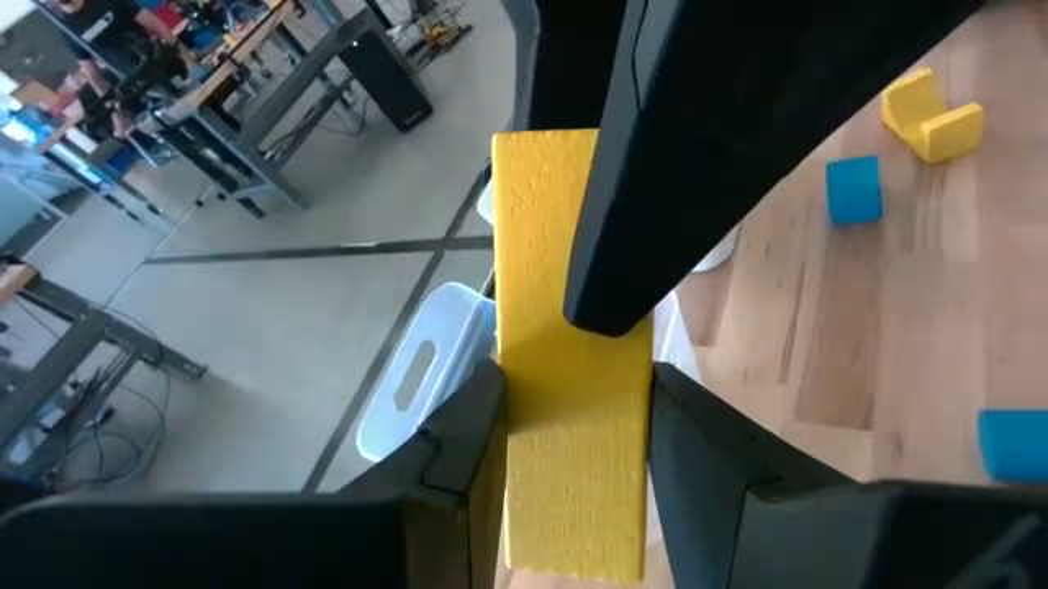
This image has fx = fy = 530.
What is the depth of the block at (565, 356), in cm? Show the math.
True span ≈ 2.9 cm
Endpoints: (499, 359), (651, 354)
Span in pixels = √((651 − 499)² + (359 − 354)²) = 152 px
Distance = focal length × true span ÷ span in pixels = 530 × 2.9 ÷ 152 = 10.1 cm
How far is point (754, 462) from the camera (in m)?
0.07
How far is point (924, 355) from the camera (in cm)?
28.3
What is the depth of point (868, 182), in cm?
33.3
